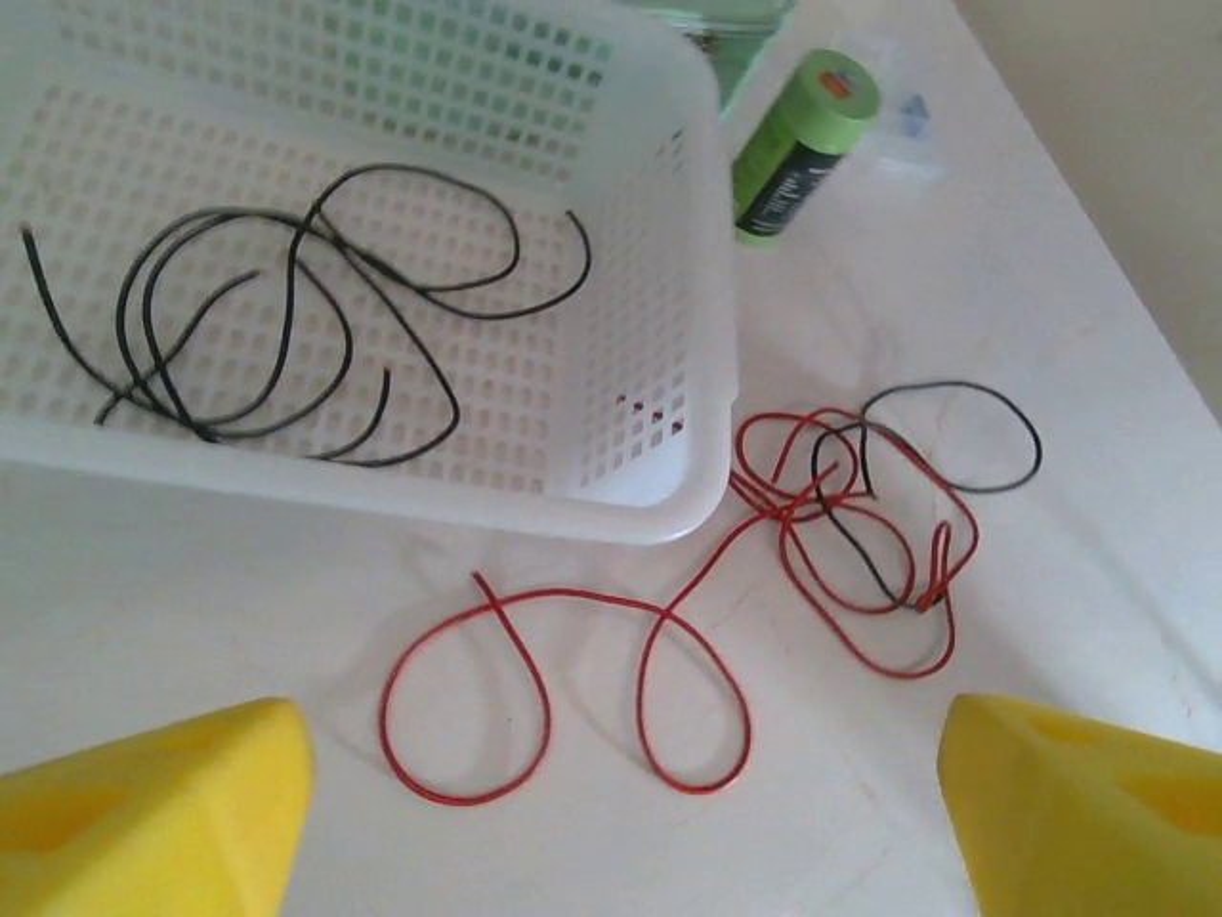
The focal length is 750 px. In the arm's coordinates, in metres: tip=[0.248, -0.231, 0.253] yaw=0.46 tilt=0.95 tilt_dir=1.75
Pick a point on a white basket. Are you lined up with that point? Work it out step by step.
White basket: pixel (149, 109)
Where the gripper would land if lowered straight down: (413, 793)
Gap right in the picture ≈ -0.160 m
Gap up in the picture ≈ 0.301 m
Picture right, in the arm's axes = (cos(yaw), sin(yaw)) = (cos(0.46), sin(0.46)) = (0.896, 0.444)
Picture up, in the arm's axes = (-sin(yaw), cos(yaw)) = (-0.444, 0.896)
Move = gap right × picture right + gap up × picture up = -0.160 × (0.896, 0.444) + 0.301 × (-0.444, 0.896) = (-0.277, 0.199) m
Goal = tip + move = (0.248, -0.231) + (-0.277, 0.199) = (-0.029, -0.032) m
Length of the move = √((-0.277)² + 0.199²) = 0.341 m
Lined up (within 0.02 m)? 0.341 ≥ 0.02, so no
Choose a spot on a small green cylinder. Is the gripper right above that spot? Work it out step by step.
Small green cylinder: pixel (829, 104)
Where the gripper would land if lowered straight down: (413, 793)
Gap right in the picture ≈ 0.160 m
Gap up in the picture ≈ 0.319 m
Picture right, in the arm's axes = (cos(yaw), sin(yaw)) = (cos(0.46), sin(0.46)) = (0.896, 0.444)
Picture up, in the arm's axes = (-sin(yaw), cos(yaw)) = (-0.444, 0.896)
Move = gap right × picture right + gap up × picture up = 0.160 × (0.896, 0.444) + 0.319 × (-0.444, 0.896) = (0.002, 0.357) m
Goal = tip + move = (0.248, -0.231) + (0.002, 0.357) = (0.250, 0.126) m
Length of the move = √(0.002² + 0.357²) = 0.357 m
Lined up (within 0.02 m)? 0.357 ≥ 0.02, so no
